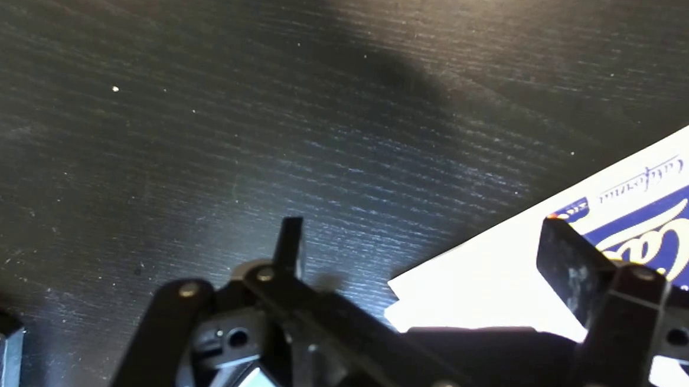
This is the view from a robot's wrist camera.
The point at (604,157) lies at roughly 10.1in from the camera.
The point at (31,336) lies at roughly 13.1in from the camera.
The point at (216,238) lies at roughly 11.4in from the camera.
The point at (574,6) lies at roughly 8.9in from the camera.
